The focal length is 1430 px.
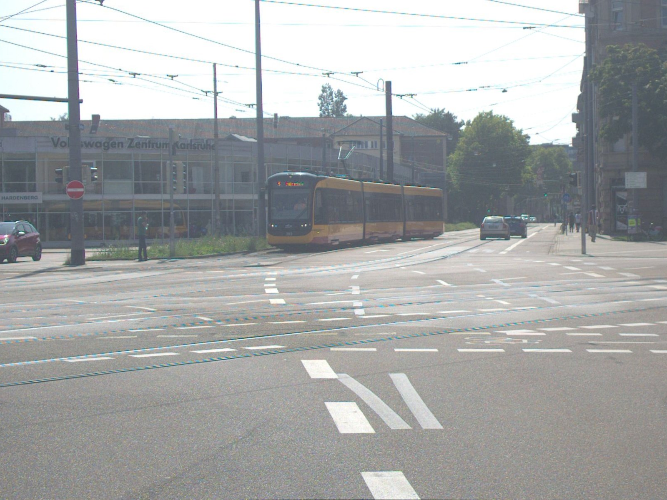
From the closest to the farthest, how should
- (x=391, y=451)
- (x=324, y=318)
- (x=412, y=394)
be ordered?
1. (x=391, y=451)
2. (x=412, y=394)
3. (x=324, y=318)

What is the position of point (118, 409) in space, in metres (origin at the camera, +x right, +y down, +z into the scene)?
(-1.67, 1.24, 11.15)

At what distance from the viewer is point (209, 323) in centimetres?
1939

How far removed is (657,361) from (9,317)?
10.6 meters

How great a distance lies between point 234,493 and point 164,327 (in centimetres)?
1070

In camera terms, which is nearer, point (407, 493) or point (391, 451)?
point (407, 493)

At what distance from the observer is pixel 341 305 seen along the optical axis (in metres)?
22.8

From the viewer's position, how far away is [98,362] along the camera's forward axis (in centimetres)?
1440

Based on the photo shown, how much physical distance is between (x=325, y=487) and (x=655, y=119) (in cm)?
7002

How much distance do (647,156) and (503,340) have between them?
5325cm

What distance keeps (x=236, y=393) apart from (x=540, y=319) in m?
8.29

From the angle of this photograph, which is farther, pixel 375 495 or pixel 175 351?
pixel 175 351

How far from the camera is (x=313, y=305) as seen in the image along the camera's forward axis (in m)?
22.9

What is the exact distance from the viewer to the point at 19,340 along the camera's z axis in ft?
56.7

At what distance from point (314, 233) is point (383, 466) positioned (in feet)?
170

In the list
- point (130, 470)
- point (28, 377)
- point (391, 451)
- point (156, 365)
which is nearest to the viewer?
point (130, 470)

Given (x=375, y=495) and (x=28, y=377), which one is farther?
(x=28, y=377)

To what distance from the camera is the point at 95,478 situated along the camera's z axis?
8376mm

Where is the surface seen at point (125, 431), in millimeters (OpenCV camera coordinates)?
(-1472, 1277, 10118)

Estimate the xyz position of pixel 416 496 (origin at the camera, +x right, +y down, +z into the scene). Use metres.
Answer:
(0.46, 1.36, 7.93)

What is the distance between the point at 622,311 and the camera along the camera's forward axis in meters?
20.7

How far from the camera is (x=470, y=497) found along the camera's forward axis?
7.93m

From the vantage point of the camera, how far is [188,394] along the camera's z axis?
12.0 m
